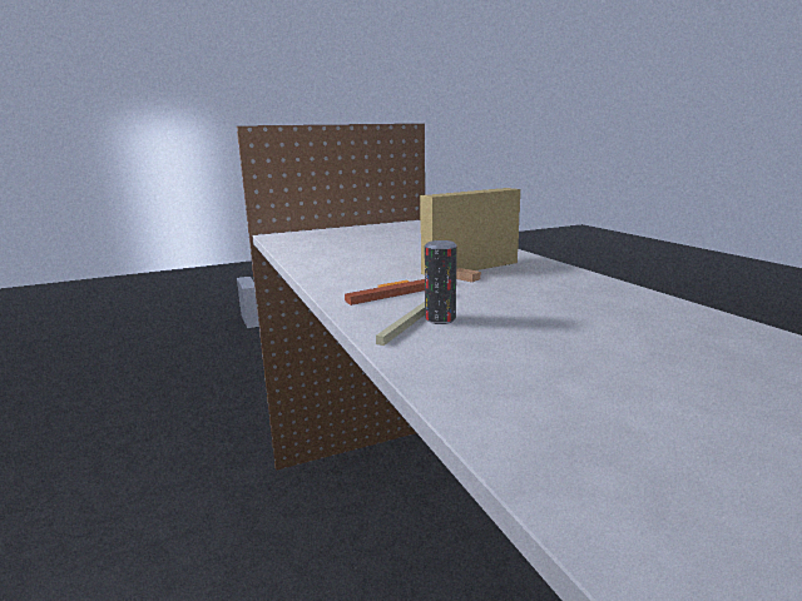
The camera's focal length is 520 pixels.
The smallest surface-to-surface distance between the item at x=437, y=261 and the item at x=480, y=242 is 24.2 centimeters.
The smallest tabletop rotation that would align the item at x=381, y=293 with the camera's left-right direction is 31 deg.
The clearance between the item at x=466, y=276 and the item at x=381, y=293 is 3.6 centimeters.
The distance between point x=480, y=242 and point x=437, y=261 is 38.3 centimeters.
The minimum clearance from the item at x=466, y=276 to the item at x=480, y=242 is 1.2 centimeters.
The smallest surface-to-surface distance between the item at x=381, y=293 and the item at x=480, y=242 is 4.2 centimeters.
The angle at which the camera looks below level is 18 deg.
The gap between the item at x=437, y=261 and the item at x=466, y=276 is 21.8 centimeters.
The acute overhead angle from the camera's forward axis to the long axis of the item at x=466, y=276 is 47 deg.
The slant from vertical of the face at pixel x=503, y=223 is 0 deg.
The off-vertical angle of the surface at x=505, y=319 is 90 deg.
